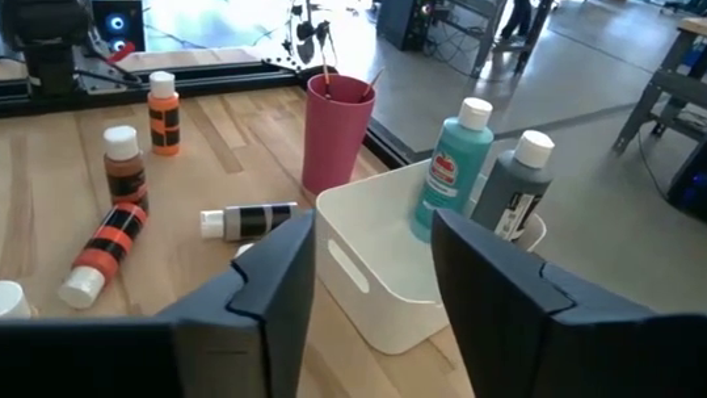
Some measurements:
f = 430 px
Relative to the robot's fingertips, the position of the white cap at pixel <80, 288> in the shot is lower.
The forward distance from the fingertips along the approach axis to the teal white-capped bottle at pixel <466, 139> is 28.6 centimeters.
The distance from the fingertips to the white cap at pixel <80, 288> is 31.7 centimeters.
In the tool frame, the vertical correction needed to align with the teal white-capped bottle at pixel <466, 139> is 7.0 centimeters down.
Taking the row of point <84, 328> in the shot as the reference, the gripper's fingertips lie above it.
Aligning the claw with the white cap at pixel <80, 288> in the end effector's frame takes 21.4 centimeters left and 15.5 centimeters down.
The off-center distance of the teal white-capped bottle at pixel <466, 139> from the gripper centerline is 10.5 centimeters right.
